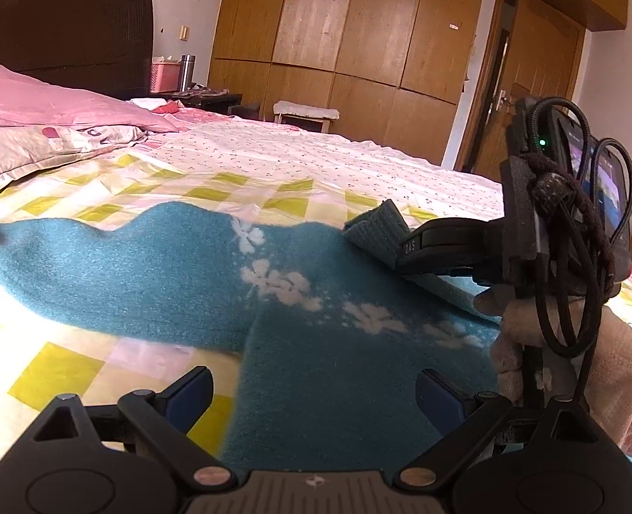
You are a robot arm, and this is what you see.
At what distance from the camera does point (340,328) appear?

24.7 cm.

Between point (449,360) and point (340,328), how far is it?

9.0 cm.

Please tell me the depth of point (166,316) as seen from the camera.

23.1 cm.

